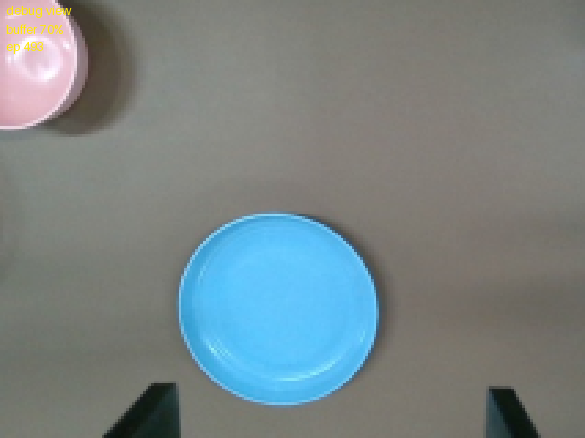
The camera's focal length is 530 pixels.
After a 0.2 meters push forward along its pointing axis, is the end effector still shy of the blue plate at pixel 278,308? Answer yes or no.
Yes
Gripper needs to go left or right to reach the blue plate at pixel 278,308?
Left
